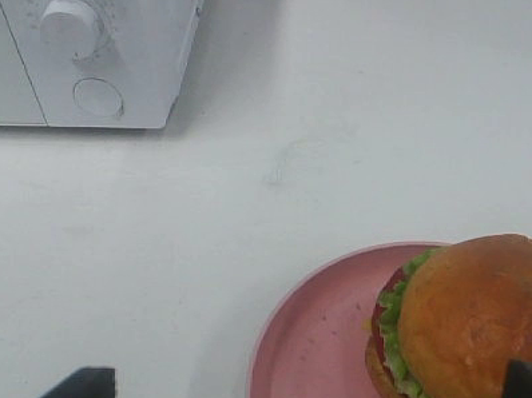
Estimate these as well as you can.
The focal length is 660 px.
Question: Estimate how far from the lens the round button @ (x=98, y=98) is.
Answer: around 19.6 inches

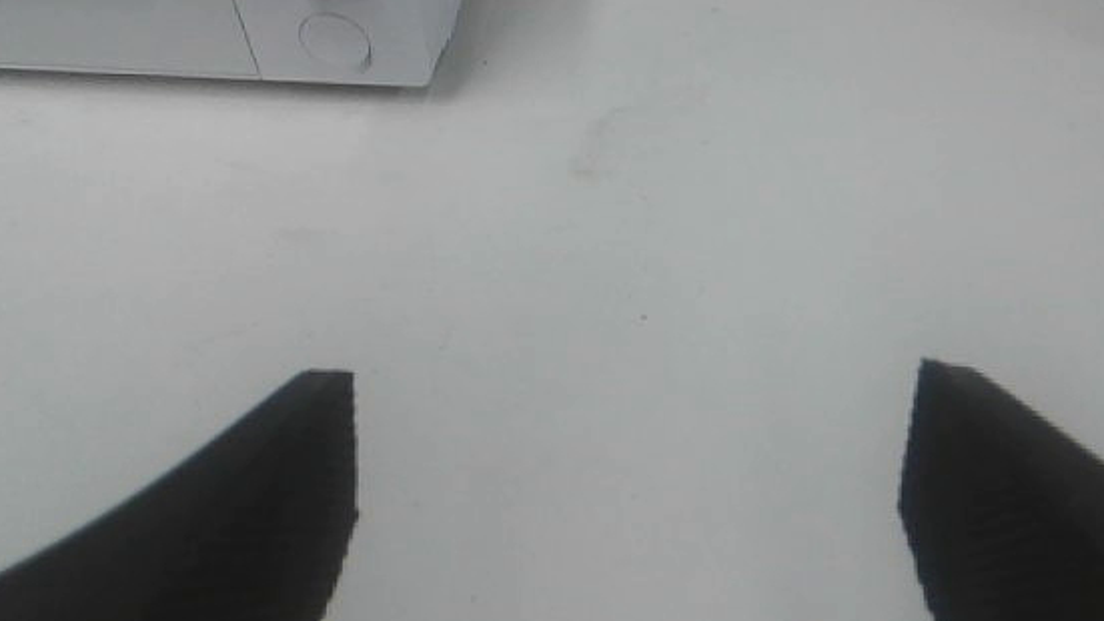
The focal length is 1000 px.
Question: Estimate how far from the lens the round button @ (x=335, y=39) is.
Answer: around 20.4 inches

